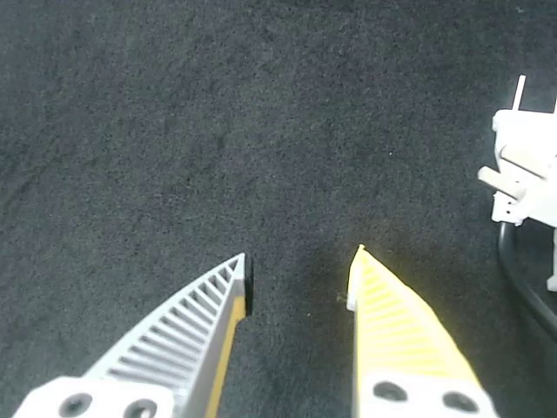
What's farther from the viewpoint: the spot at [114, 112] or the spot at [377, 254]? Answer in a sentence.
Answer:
The spot at [114, 112] is further.
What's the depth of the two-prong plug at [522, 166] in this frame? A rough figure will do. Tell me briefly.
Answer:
Estimated at 136 mm.
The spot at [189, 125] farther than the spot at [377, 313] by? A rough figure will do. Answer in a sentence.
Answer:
The spot at [189, 125] is 71 mm farther back.
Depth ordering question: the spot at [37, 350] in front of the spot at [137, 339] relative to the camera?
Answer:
no
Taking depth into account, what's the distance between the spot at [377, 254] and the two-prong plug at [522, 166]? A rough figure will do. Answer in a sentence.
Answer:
The distance is about 58 mm.
